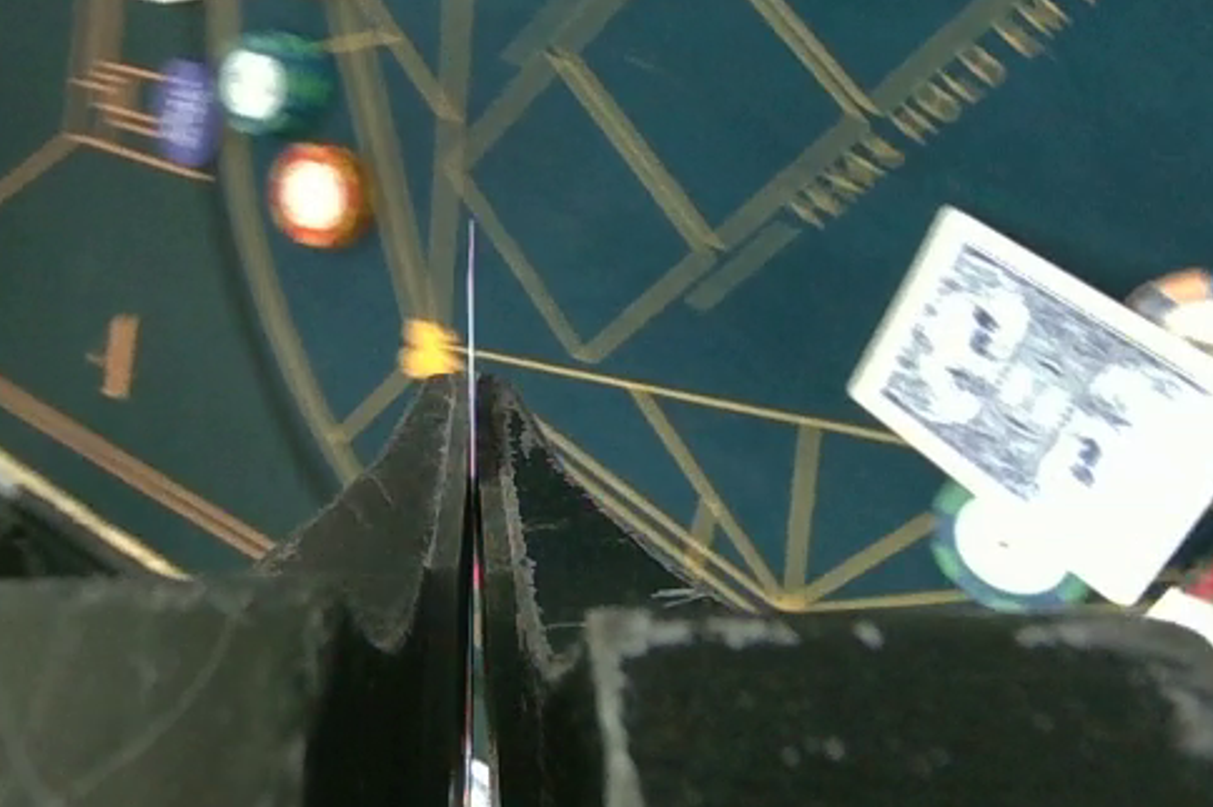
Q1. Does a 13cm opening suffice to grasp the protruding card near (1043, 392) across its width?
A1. yes

